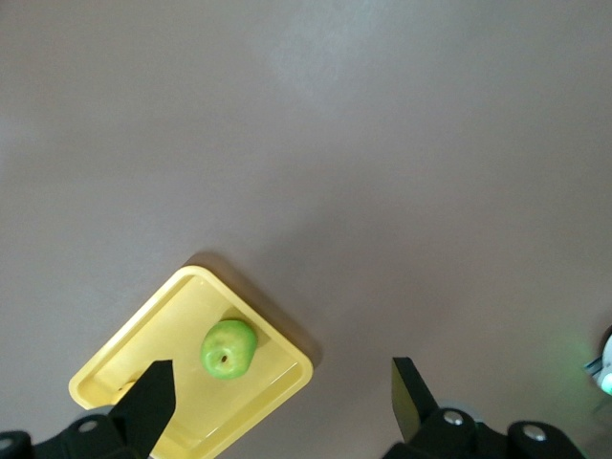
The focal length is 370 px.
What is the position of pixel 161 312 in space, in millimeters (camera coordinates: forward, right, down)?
(568, -227, 125)

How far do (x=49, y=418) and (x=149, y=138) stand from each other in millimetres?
533

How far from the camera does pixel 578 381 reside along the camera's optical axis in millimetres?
597

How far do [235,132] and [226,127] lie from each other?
14 mm

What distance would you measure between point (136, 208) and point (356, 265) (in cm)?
32.5

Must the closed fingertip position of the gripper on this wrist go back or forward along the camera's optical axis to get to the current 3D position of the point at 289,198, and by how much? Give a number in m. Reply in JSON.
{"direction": "forward", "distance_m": 0.350}

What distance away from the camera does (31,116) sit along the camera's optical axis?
0.487 m

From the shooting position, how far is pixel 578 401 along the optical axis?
1.995ft

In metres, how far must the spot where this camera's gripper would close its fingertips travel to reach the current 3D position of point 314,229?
0.370

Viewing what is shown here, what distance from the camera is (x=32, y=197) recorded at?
521mm

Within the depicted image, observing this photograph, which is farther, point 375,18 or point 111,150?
point 111,150

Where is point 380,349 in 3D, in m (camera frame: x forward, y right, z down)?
(0.585, 0.114, 0.188)

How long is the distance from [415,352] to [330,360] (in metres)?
0.136

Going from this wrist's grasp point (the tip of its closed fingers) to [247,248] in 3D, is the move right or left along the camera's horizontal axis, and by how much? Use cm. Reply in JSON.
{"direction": "left", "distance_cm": 7.8}

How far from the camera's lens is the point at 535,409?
24.21 inches

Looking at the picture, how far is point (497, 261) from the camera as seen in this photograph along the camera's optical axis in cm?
53.6

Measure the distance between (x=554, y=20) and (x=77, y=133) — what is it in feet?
2.032

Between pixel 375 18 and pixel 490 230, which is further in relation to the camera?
pixel 490 230

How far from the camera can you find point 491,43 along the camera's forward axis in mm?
451

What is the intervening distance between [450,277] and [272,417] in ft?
1.246

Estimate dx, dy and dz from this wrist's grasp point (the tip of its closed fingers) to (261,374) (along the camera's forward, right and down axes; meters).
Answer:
(0.437, -0.065, 0.174)

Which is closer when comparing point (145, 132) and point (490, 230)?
point (145, 132)

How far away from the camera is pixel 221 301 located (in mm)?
561

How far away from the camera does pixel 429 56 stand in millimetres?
457

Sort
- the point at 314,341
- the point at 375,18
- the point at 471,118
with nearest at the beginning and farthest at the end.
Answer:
the point at 375,18 < the point at 471,118 < the point at 314,341

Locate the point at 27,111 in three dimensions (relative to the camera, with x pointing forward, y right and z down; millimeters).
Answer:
(485, -372, -158)

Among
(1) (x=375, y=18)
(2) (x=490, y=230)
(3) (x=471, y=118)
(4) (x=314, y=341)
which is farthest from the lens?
(4) (x=314, y=341)
